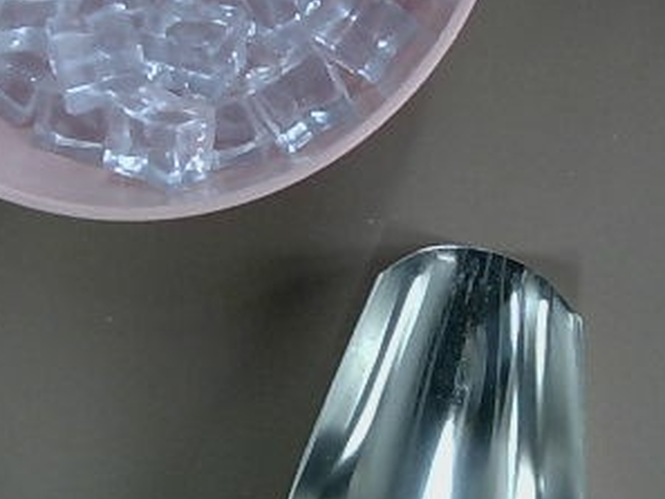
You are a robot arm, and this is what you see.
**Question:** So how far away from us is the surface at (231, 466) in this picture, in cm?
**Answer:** About 37.6cm.

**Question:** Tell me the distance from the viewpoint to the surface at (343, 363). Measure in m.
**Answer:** About 0.342m.

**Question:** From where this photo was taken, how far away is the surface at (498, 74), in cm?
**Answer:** About 35.1cm.

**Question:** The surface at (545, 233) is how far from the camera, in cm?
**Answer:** About 35.7cm.

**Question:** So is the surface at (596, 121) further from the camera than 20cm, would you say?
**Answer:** Yes.

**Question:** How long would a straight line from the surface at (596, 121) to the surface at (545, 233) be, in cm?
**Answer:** About 4.2cm.

